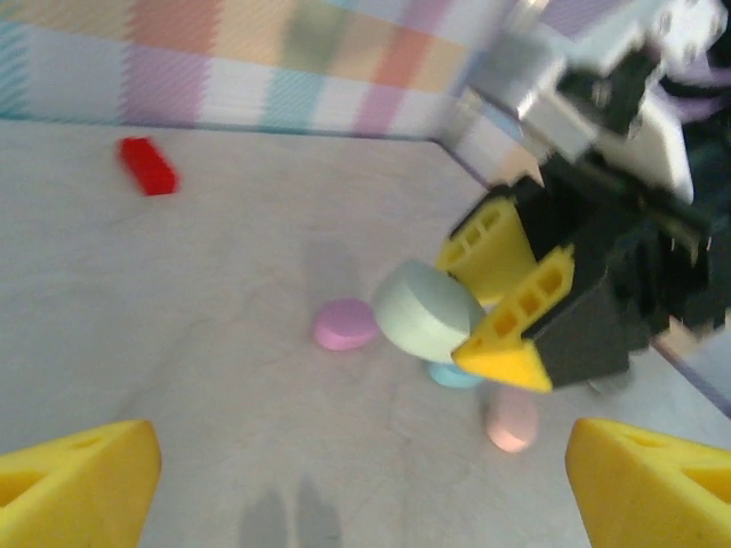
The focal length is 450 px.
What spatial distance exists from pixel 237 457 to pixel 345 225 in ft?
0.992

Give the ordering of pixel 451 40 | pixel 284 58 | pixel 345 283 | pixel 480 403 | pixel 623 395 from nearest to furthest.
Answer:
pixel 480 403 < pixel 345 283 < pixel 623 395 < pixel 284 58 < pixel 451 40

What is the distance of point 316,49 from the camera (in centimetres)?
58.3

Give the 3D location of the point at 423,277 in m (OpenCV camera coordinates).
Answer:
(0.027, 0.001, 0.190)

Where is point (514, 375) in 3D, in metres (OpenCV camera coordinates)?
(0.063, 0.040, 0.181)

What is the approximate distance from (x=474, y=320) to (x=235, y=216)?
32.2 centimetres

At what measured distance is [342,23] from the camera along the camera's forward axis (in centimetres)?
57.7

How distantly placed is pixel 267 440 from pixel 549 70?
10.55 inches

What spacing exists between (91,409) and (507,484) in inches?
12.14

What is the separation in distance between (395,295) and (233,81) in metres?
0.468

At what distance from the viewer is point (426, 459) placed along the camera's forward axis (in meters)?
0.344

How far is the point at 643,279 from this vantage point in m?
0.169

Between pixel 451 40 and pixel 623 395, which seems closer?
pixel 623 395

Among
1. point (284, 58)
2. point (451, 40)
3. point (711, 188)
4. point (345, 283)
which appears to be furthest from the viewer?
point (451, 40)

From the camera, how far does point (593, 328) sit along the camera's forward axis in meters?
0.165

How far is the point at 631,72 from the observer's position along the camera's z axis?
135 mm

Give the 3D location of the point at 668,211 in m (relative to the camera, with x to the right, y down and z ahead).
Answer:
(0.111, -0.023, 0.159)

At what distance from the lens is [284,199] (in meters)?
0.508

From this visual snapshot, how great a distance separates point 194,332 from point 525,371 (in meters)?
0.248

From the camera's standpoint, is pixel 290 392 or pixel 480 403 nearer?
pixel 290 392

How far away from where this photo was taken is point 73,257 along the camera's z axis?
13.27 inches

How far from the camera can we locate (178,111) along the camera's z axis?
20.80 inches

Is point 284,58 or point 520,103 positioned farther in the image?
point 284,58
